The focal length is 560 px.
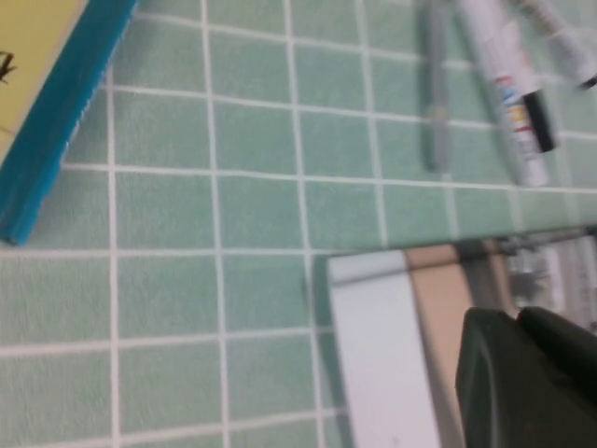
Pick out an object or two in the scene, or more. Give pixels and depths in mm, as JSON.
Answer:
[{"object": "pen", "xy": [437, 103], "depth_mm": 347}]

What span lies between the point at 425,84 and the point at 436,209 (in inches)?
3.11

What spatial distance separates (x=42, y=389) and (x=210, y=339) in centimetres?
7.4

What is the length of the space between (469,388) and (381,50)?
0.904 ft

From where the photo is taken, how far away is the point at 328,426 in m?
0.284

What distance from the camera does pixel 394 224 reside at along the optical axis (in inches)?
12.59

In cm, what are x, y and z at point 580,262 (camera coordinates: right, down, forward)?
(18.3, 2.0, 36.3)

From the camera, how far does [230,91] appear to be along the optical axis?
29.8 cm

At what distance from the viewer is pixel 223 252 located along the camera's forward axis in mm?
280

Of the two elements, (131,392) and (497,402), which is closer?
(497,402)

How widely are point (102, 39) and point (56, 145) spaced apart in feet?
0.177

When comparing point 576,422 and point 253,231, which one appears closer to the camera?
point 576,422

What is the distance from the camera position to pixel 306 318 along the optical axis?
11.43 inches

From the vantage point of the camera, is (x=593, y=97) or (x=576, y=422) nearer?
(x=576, y=422)

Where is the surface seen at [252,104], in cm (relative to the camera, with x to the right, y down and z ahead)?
(-2.1, -6.8, 30.2)

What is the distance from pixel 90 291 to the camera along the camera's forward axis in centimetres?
25.3

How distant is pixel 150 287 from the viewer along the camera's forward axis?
0.863ft

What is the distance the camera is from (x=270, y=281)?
0.287 m
